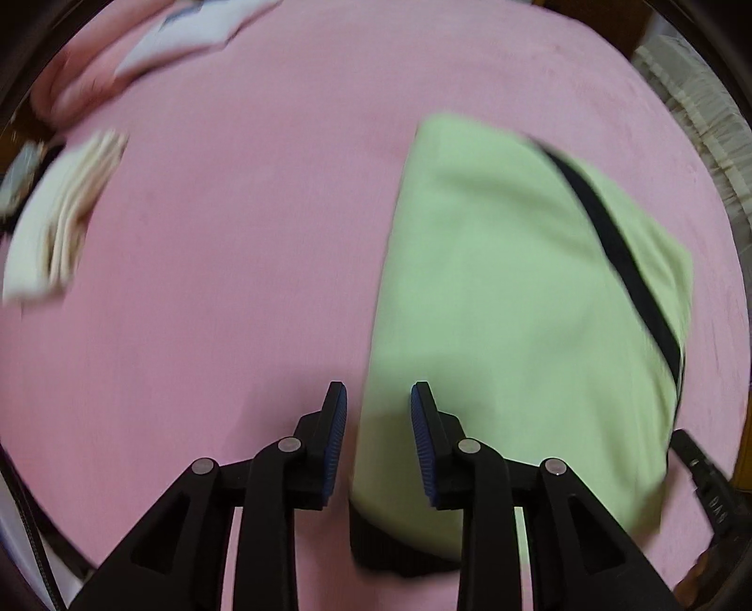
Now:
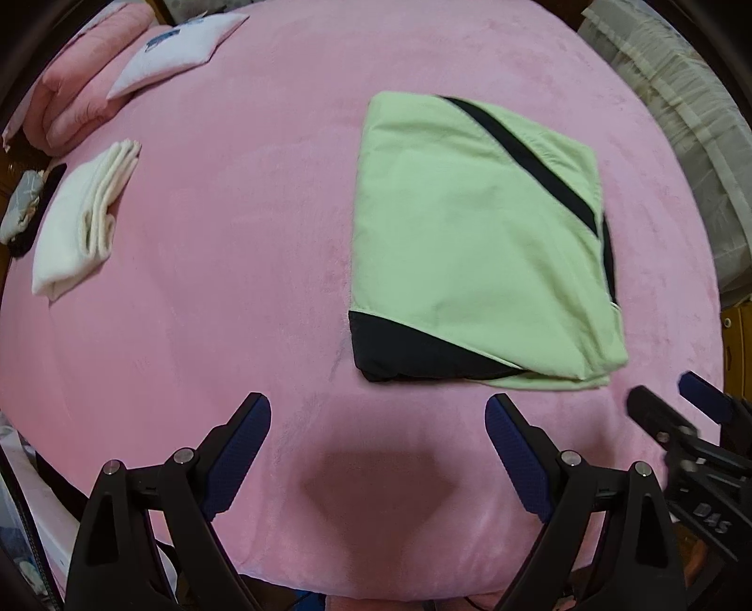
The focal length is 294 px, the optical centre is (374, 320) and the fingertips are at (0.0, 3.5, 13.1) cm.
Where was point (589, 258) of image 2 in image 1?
[661, 417]
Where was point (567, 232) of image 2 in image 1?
[647, 380]
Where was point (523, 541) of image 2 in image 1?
out of view
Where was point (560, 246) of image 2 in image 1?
[637, 405]
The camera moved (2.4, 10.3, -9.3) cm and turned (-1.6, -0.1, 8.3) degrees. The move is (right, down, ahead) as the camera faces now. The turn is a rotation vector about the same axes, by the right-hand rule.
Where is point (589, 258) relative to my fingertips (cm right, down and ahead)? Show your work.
In image 1: (661, 417)
Lens distortion: too large to triangulate
Depth ≈ 23.8 cm
Right of the camera ≈ 22.2 cm
Down from the camera ≈ -6.4 cm
Offset = (right, down, depth) − fingertips = (22.2, -6.4, 23.8) − (0.0, 3.5, 13.1) = (22.2, -9.9, 10.7) cm
Would closing now pinch that exact spot? no
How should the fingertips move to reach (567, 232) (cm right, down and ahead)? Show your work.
In image 1: (647, 380)
Lens distortion: too large to triangulate
Depth ≈ 24.3 cm
Right of the camera ≈ 19.8 cm
Down from the camera ≈ -9.1 cm
Offset = (right, down, depth) − fingertips = (19.8, -9.1, 24.3) − (0.0, 3.5, 13.1) = (19.8, -12.6, 11.2) cm
Would closing now pinch that exact spot? no
